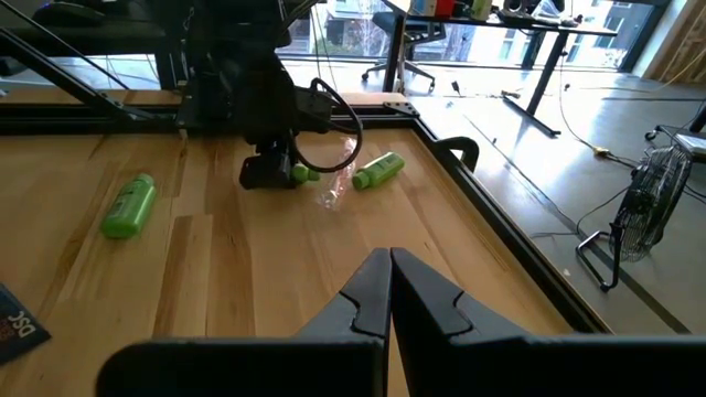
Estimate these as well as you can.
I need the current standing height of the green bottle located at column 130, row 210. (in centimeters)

2.4 cm.

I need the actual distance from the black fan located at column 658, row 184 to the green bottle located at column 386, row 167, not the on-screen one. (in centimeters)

161.1 cm.

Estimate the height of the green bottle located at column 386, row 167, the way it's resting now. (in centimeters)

2.5 cm.

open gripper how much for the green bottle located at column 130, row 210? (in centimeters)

4.1 cm.

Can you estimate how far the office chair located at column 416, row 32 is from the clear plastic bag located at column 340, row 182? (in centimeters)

315.7 cm.

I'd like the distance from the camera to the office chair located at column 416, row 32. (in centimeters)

325.7 cm.

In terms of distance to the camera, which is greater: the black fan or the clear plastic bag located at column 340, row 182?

The black fan.

